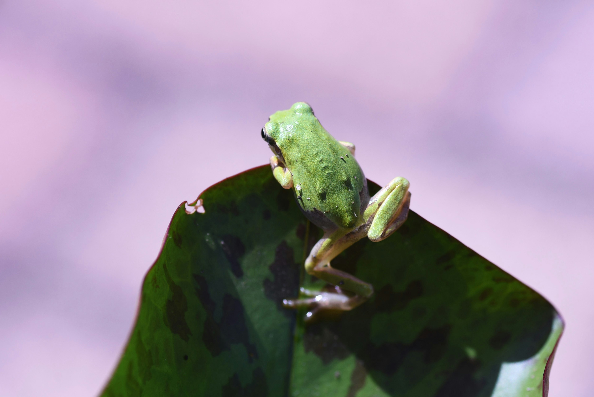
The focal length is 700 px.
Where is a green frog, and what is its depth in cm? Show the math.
Position in the image: (331, 202)
Edges: (299, 102), (363, 302)
Apparent size = sqrt((363 - 299)**2 + (302 - 102)**2) = 210 px
True size ~ 4.4 cm
Depth = focal length * true size / apparent size = 700 * 4.4 / 210 = 14.7 cm
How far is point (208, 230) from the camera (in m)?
0.138
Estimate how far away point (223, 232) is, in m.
0.140
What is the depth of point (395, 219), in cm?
14.0
